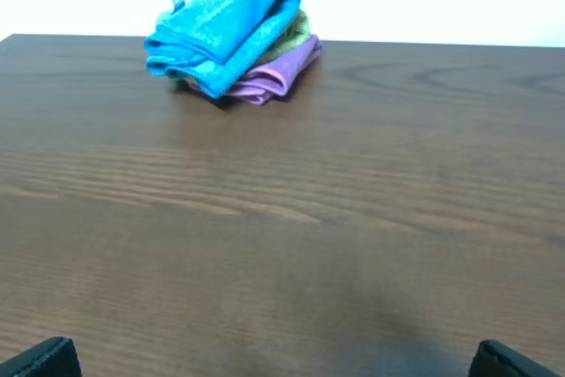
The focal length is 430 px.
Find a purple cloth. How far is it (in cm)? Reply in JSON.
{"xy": [264, 83], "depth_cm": 44.3}
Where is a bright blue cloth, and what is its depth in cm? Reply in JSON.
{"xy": [212, 37], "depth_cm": 39.6}
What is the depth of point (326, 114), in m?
0.441
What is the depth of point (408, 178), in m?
0.358
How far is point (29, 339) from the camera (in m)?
0.264
